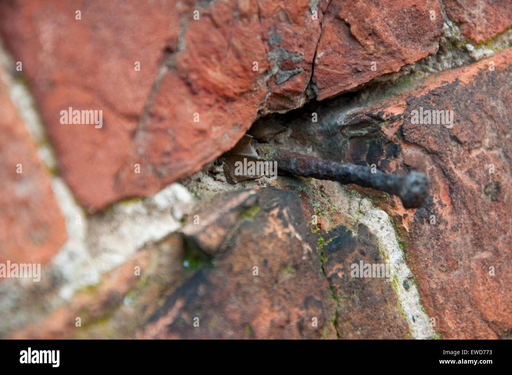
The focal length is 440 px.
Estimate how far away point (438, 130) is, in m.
0.155
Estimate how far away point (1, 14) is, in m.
0.102
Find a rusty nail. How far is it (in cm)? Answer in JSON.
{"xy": [351, 175], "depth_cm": 13.6}
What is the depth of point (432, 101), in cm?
15.6
